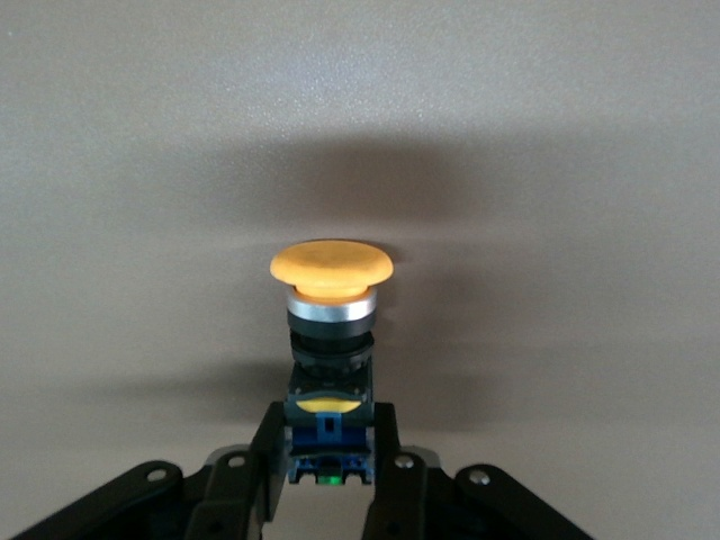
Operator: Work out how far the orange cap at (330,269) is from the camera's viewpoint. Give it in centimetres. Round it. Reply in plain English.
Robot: The camera sees the orange cap at (330,269) at a depth of 13 cm.
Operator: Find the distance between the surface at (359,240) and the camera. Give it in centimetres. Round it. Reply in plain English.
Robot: The distance from the camera to the surface at (359,240) is 16 cm.
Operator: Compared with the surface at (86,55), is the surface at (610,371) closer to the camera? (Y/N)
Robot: N
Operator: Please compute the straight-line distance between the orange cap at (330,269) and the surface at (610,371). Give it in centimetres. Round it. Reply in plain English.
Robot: The surface at (610,371) lies at a distance from the orange cap at (330,269) of about 12 cm.
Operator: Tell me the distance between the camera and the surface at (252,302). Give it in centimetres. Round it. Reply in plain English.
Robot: Measured from the camera, the surface at (252,302) is 17 cm away.
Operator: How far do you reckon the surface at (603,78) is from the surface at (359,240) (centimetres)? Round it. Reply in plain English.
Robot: Measured point to point, the surface at (603,78) and the surface at (359,240) are 10 cm apart.
